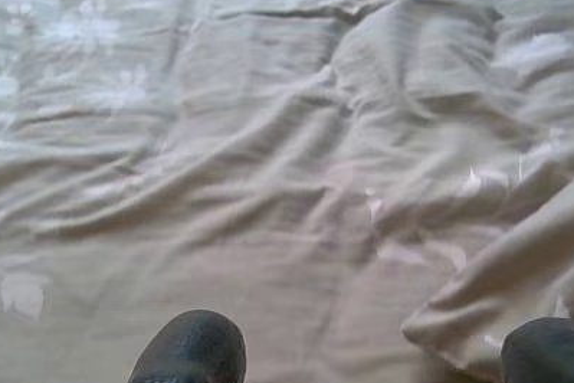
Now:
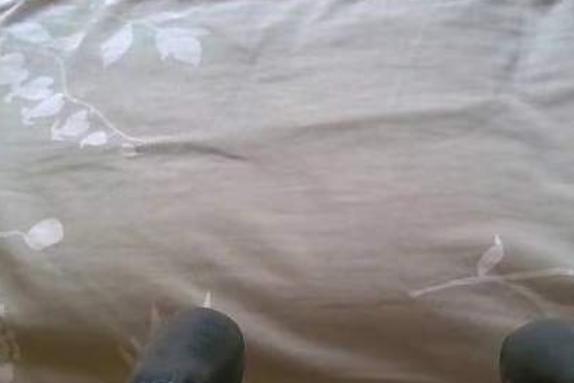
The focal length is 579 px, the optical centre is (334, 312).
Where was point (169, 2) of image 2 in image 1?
[20, 243]
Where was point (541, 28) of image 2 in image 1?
[354, 288]
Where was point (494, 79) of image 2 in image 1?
[305, 345]
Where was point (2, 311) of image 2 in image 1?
out of view
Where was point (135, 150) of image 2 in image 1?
out of view
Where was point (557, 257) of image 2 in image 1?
out of view
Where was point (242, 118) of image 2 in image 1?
[70, 382]
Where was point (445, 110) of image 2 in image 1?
[255, 380]
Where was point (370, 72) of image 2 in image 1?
hidden
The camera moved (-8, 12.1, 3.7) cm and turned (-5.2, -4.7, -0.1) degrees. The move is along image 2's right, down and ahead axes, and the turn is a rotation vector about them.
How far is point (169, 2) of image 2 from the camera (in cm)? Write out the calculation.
Same point in image 1: (20, 243)
Lens distortion: small
Without the rotation = (20, 243) rotated by (5.2, 4.7, 0.1) degrees = (75, 192)
Disparity in y = 192 - 2 = 190 px
Pixels from centre = 192 - 312 = -120 px
Depth = (focal length · move down - pixels from centre · move ahead) / disparity = (579 · 12.1 - (-120) · 3.7) / 190 = (7005.9 - (-444)) / 190 = 7449.9 / 190 = 39.2 cm
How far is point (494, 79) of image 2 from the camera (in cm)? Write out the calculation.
Same point in image 1: (305, 345)
Lens distortion: small
Without the rotation = (305, 345) rotated by (5.2, 4.7, 0.1) degrees = (353, 292)
Disparity in y = 292 - 79 = 213 px
Pixels from centre = 292 - 312 = -20 px
Depth = (focal length · move down - pixels from centre · move ahead) / disparity = (579 · 12.1 - (-20) · 3.7) / 213 = (7005.9 - (-74)) / 213 = 7079.9 / 213 = 33.2 cm
